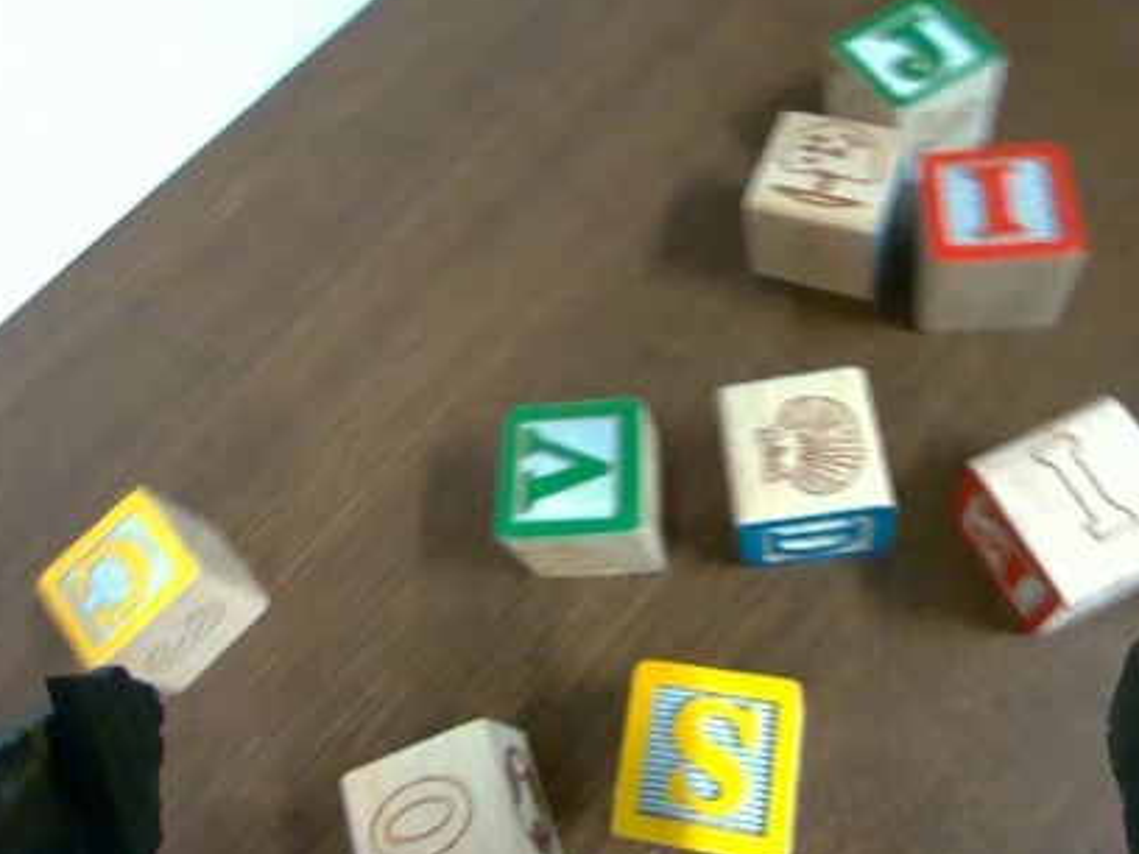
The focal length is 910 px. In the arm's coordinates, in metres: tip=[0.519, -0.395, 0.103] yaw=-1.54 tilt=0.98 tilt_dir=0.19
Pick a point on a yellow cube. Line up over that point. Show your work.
Yellow cube: pixel (713, 724)
Spot straight below the gripper: (695, 783)
Gap right in the picture ≈ 0.004 m
Gap up in the picture ≈ 0.010 m
Picture right, in the arm's axes = (cos(yaw), sin(yaw)) = (cos(-1.54), sin(-1.54)) = (0.031, -1.000)
Picture up, in the arm's axes = (-sin(yaw), cos(yaw)) = (1.000, 0.031)
Move = gap right · picture right + gap up · picture up = 0.004 · (0.031, -1.000) + 0.010 · (1.000, 0.031) = (0.010, -0.004) m
Goal = tip + move = (0.519, -0.395) + (0.010, -0.004) = (0.529, -0.399) m
Length of the move = √(0.010² + (-0.004)²) = 0.011 m
Lined up before the move (within 0.02 m)? 0.011 < 0.02, so yes
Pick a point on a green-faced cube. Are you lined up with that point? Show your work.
Green-faced cube: pixel (579, 512)
Spot straight below the gripper: (695, 783)
Gap right in the picture ≈ -0.021 m
Gap up in the picture ≈ 0.052 m
Picture right, in the arm's axes = (cos(yaw), sin(yaw)) = (cos(-1.54), sin(-1.54)) = (0.031, -1.000)
Picture up, in the arm's axes = (-sin(yaw), cos(yaw)) = (1.000, 0.031)
Move = gap right · picture right + gap up · picture up = -0.021 · (0.031, -1.000) + 0.052 · (1.000, 0.031) = (0.051, 0.023) m
Goal = tip + move = (0.519, -0.395) + (0.051, 0.023) = (0.570, -0.372) m
Length of the move = √(0.051² + 0.023²) = 0.056 m
Lined up (within 0.02 m)? 0.056 ≥ 0.02, so no
